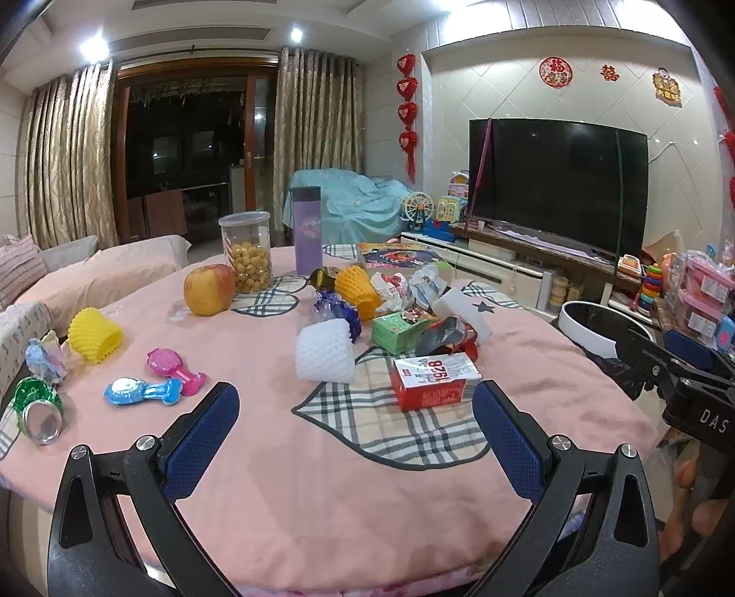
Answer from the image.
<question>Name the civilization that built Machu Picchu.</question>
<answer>The Inca civilization built Machu Picchu.</answer>
<question>Is the purple bottle at (308, 237) nearer to the point the photo was taken from than the green carton at (398, 329)?</question>
<answer>no</answer>
<question>Find the real distance, not the image one, between the pink-clothed round table at (322, 459) and the apple at (209, 290). Give it in millimeters.</question>
<answer>320 millimeters</answer>
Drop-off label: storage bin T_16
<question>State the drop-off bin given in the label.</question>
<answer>Storage bin T_16</answer>
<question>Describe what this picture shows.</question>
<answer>A gripper faces a cloth-covered table scattered with fruit, containers, packaging and wrappers in a living room with a large TV and curtains.</answer>
<question>From this vantage point, how far off is the surface at (332, 137) (millimeters)?</question>
<answer>2552 millimeters</answer>
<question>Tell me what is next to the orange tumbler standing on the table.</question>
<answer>The tumbler is purple; a jar is beside it.</answer>
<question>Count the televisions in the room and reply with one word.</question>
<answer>One</answer>
<question>Which one is less deep in the scene, the pink-clothed round table at (322, 459) or the snack jar at (245, 257)?</question>
<answer>the pink-clothed round table</answer>
